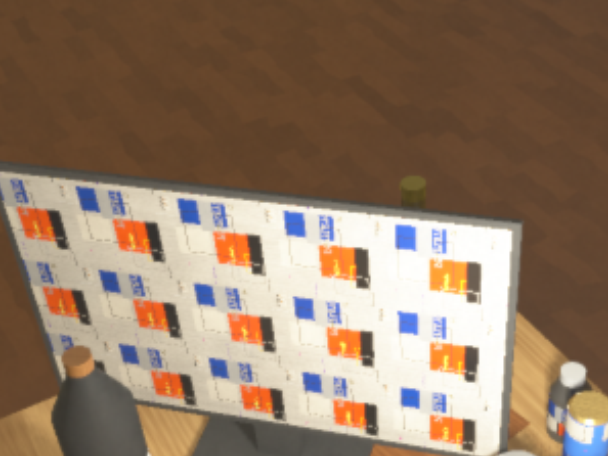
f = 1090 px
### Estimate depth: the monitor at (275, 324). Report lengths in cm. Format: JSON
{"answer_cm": 118.9}

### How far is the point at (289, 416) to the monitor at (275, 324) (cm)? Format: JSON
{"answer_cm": 14.9}

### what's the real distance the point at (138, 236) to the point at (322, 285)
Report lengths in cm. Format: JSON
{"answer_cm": 20.5}

